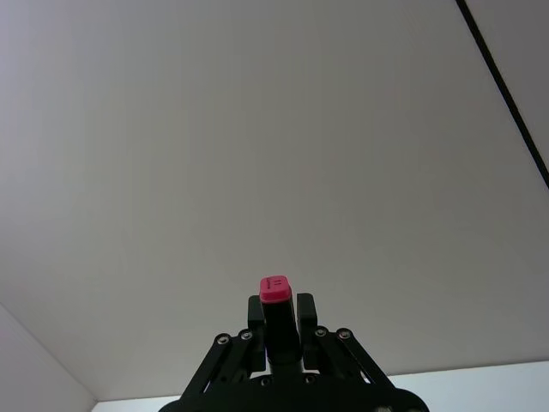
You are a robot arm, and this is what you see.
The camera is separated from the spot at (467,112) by 226 millimetres.
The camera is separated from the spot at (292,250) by 348 millimetres.
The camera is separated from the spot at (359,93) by 246 millimetres.
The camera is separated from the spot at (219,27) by 260 millimetres.
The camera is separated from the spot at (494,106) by 219 millimetres.
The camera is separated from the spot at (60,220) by 487 millimetres.
